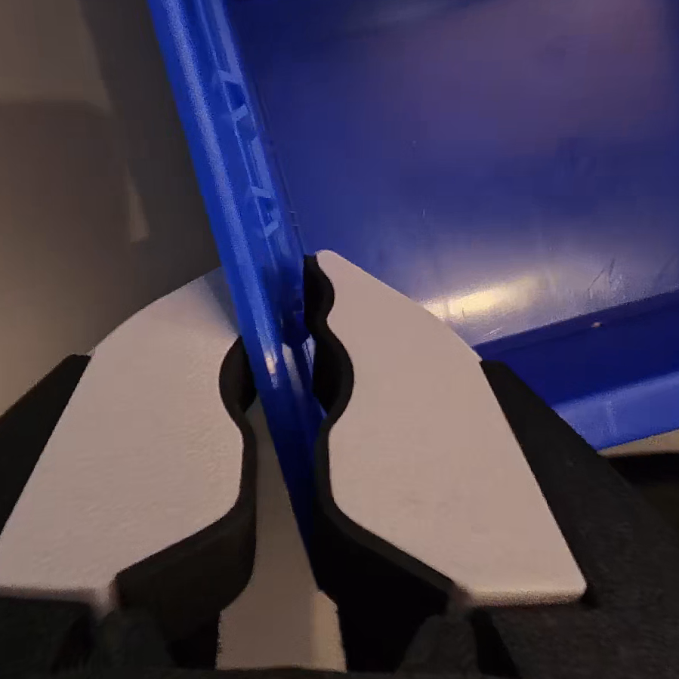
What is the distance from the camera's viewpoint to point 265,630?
216mm

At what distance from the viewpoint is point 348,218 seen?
195 mm

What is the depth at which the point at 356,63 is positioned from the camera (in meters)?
0.19

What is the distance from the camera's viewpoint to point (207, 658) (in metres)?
0.21

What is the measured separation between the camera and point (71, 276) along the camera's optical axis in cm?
19.2

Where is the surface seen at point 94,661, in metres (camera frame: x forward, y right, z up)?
(0.059, -0.024, -0.031)

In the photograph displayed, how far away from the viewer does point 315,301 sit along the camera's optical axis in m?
0.12

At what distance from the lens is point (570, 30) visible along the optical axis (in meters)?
0.19

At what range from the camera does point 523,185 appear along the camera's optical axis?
0.654 ft

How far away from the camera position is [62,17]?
179mm
